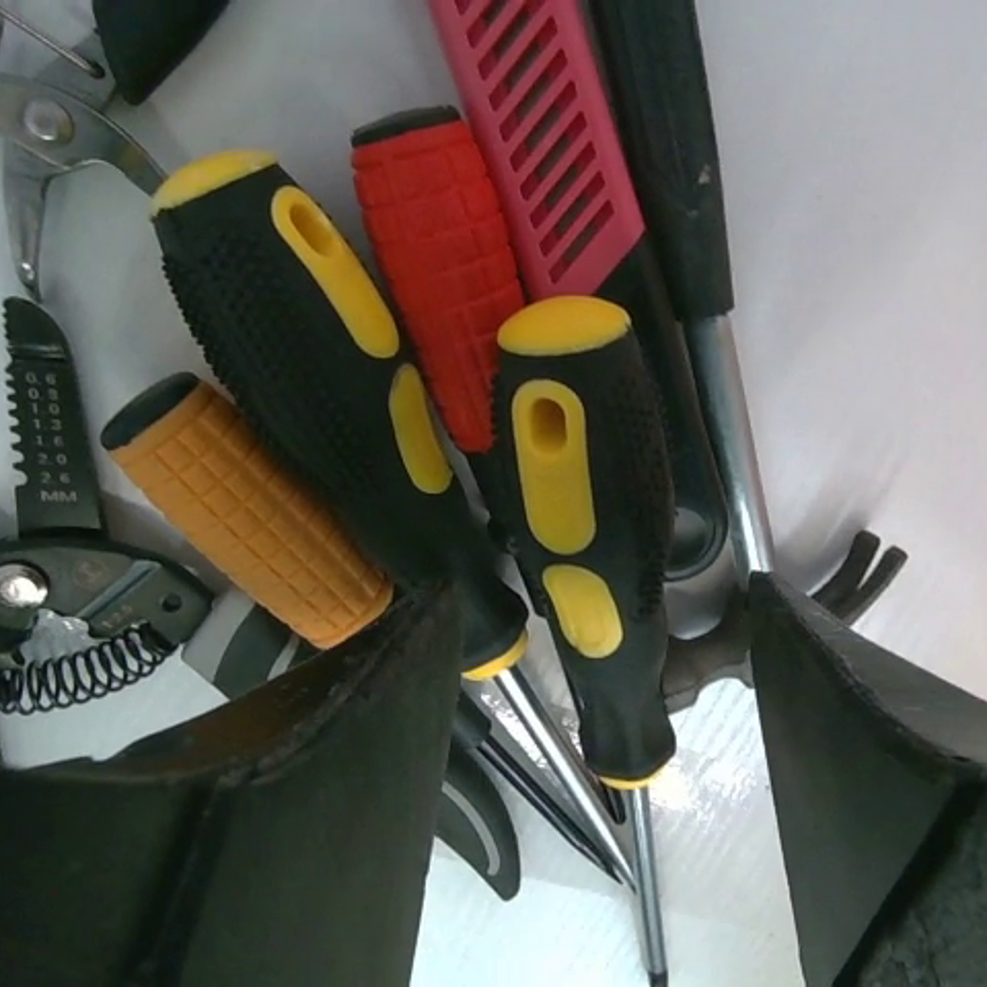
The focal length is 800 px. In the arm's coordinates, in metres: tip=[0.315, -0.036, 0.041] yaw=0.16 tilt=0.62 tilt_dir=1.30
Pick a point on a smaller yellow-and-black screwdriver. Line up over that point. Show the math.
Smaller yellow-and-black screwdriver: pixel (582, 453)
Going straight down, the gripper lands at: (602, 594)
Gap right in the picture ≈ -0.007 m
Gap up in the picture ≈ 0.032 m
Picture right, in the arm's axes = (cos(yaw), sin(yaw)) = (cos(0.16), sin(0.16)) = (0.987, 0.159)
Picture up, in the arm's axes = (-sin(yaw), cos(yaw)) = (-0.159, 0.987)
Move = gap right · picture right + gap up · picture up = -0.007 · (0.987, 0.159) + 0.032 · (-0.159, 0.987) = (-0.012, 0.030) m
New position = tip + move = (0.315, -0.036) + (-0.012, 0.030) = (0.303, -0.006) m
Length of the move = √((-0.012)² + 0.030²) = 0.032 m
Already lined up (within 0.02 m)? 0.032 ≥ 0.02, so no
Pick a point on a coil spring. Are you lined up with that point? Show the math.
Coil spring: pixel (70, 679)
Going straight down, the gripper lands at: (602, 594)
Gap right in the picture ≈ -0.099 m
Gap up in the picture ≈ -0.014 m
Picture right, in the arm's axes = (cos(yaw), sin(yaw)) = (cos(0.16), sin(0.16)) = (0.987, 0.159)
Picture up, in the arm's axes = (-sin(yaw), cos(yaw)) = (-0.159, 0.987)
Move = gap right · picture right + gap up · picture up = -0.099 · (0.987, 0.159) + (-0.014) · (-0.159, 0.987) = (-0.095, -0.030) m
New position = tip + move = (0.315, -0.036) + (-0.095, -0.030) = (0.220, -0.066) m
Length of the move = √((-0.095)² + (-0.030)²) = 0.100 m
Lined up (within 0.02 m)? 0.100 ≥ 0.02, so no
